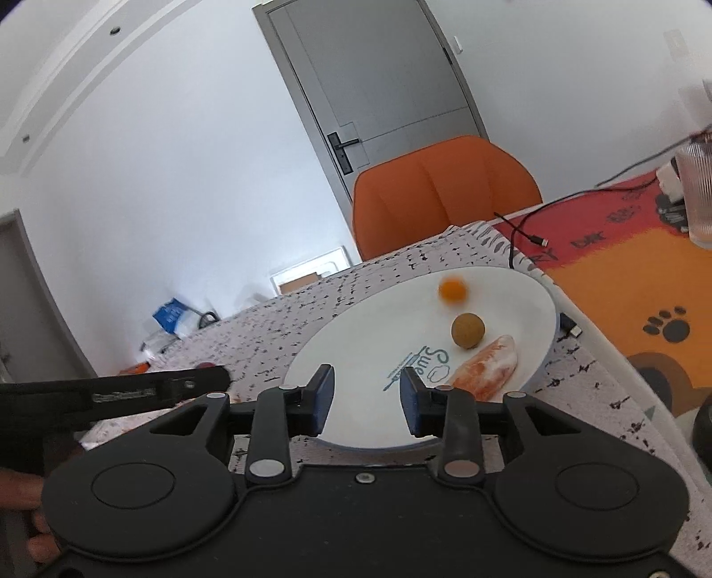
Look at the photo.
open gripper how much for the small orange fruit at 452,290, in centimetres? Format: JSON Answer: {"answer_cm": 2.8}
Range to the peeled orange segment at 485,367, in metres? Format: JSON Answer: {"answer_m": 0.188}
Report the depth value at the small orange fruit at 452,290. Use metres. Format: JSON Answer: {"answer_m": 0.288}
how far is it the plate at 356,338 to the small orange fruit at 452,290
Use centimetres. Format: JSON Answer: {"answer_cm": 9.6}
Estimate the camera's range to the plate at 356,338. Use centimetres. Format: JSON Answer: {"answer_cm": 30.1}
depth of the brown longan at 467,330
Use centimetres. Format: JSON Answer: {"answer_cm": 23.8}
